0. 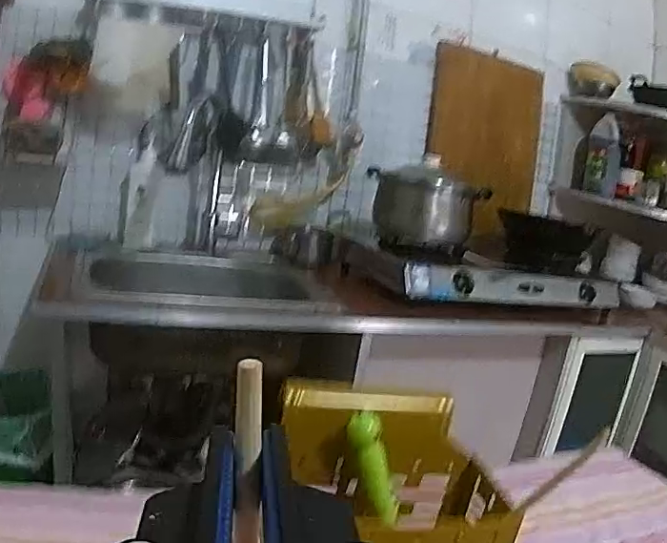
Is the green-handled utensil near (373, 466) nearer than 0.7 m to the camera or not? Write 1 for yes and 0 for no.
1
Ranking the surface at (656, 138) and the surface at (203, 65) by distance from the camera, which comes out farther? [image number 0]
That would be the surface at (656, 138).
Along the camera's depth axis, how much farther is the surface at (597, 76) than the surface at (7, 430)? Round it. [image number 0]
I'd say 0.7 m.
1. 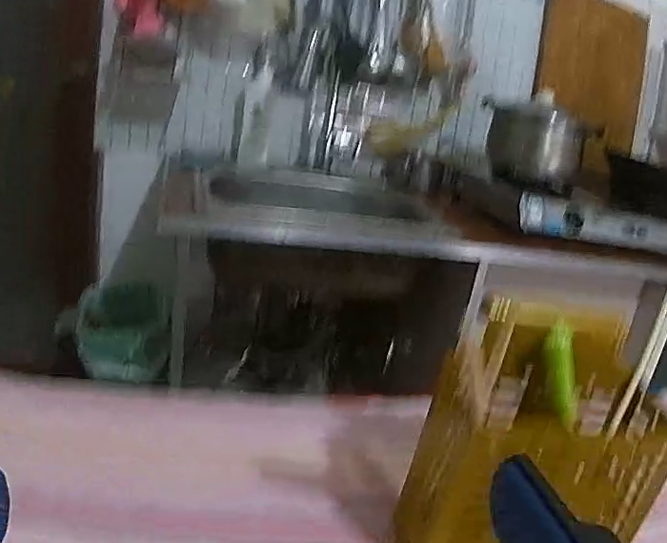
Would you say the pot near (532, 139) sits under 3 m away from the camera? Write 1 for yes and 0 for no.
1
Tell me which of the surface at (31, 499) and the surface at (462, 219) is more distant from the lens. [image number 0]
The surface at (462, 219) is farther.
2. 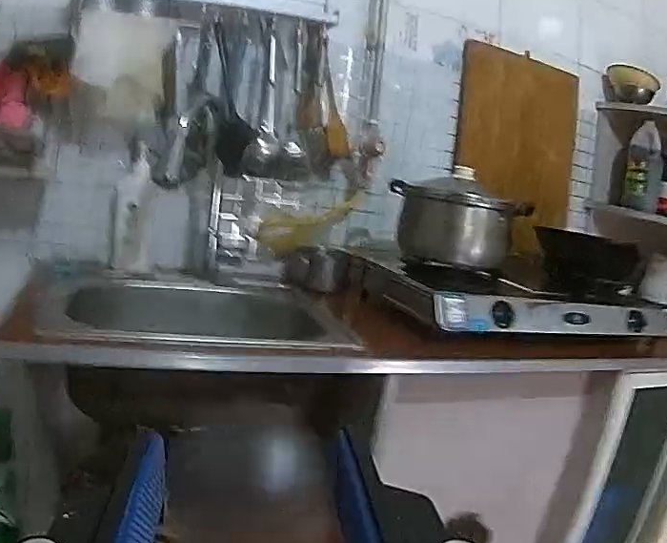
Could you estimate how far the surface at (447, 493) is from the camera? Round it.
Its depth is about 1.1 m.
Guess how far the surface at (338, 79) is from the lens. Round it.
Roughly 1.4 m.
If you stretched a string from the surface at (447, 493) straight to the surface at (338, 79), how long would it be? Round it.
~1.0 m
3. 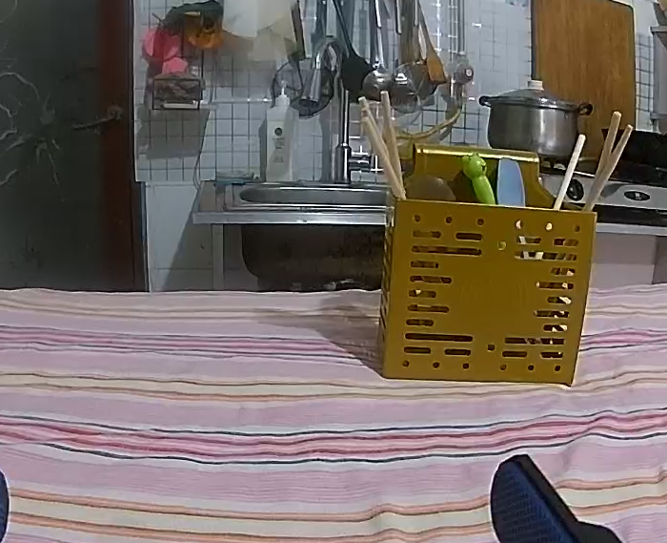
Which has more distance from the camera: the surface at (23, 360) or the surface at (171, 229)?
the surface at (171, 229)
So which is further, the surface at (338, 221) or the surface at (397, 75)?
That's the surface at (397, 75).
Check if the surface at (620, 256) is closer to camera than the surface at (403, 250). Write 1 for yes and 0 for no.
0
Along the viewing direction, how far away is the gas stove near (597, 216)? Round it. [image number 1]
Roughly 1.3 m.
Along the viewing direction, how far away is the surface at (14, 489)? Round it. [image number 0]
About 0.4 m from the camera.
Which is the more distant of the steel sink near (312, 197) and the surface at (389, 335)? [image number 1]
Probably the surface at (389, 335).
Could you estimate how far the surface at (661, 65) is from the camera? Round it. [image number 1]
Somewhere near 1.7 m.
